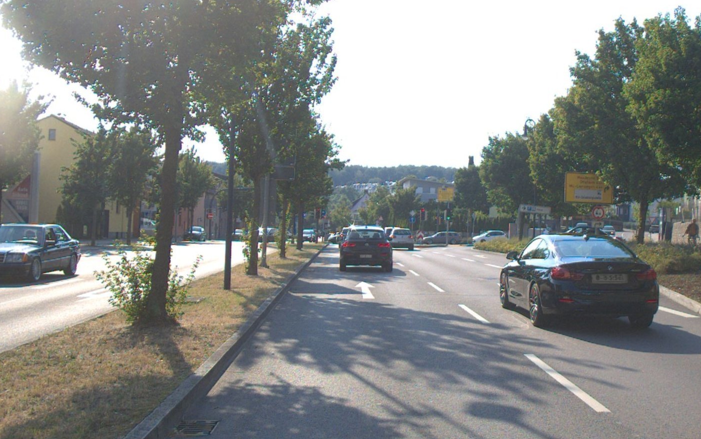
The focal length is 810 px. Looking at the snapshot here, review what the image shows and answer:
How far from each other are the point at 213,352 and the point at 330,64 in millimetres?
14284

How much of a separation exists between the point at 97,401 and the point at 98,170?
45.5 m

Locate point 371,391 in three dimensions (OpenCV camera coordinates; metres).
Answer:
(0.20, 1.51, 7.44)

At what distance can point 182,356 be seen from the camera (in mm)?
8434

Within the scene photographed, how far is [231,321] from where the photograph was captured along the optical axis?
37.4 ft

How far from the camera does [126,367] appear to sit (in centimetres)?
791

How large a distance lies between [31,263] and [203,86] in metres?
11.9

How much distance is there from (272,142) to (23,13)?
12.0 m

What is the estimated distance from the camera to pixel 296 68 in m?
19.9

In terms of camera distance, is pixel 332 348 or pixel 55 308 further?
pixel 55 308

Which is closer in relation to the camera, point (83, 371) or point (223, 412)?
point (223, 412)

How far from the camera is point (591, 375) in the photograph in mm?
8331

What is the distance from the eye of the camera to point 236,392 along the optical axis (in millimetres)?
7379

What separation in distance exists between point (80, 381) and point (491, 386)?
3728 millimetres

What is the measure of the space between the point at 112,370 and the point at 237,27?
376 cm

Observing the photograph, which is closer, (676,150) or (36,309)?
(36,309)

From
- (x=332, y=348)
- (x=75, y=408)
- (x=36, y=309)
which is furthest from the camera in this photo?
(x=36, y=309)

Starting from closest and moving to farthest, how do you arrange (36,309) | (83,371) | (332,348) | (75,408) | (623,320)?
(75,408) < (83,371) < (332,348) < (623,320) < (36,309)

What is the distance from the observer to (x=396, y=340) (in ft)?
35.3

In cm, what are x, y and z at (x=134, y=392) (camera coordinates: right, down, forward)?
(-173, 132, 657)

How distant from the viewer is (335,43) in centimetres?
2341

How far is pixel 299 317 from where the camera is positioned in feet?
43.6

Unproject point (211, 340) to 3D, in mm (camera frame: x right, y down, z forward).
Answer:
(-1638, 1362, 9676)
